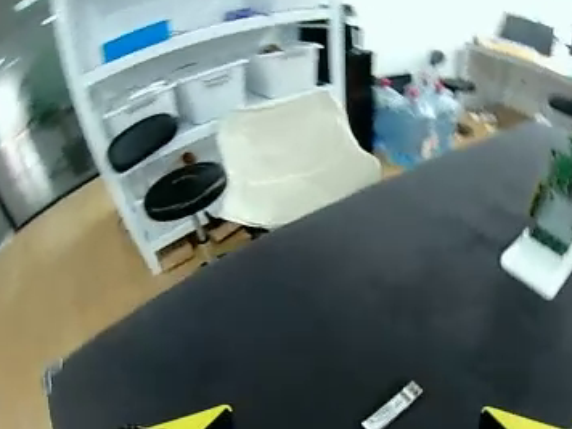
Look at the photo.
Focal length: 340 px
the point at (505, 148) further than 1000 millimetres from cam No
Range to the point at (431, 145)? 2004 millimetres
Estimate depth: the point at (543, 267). 316 millimetres
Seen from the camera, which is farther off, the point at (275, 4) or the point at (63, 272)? The point at (63, 272)
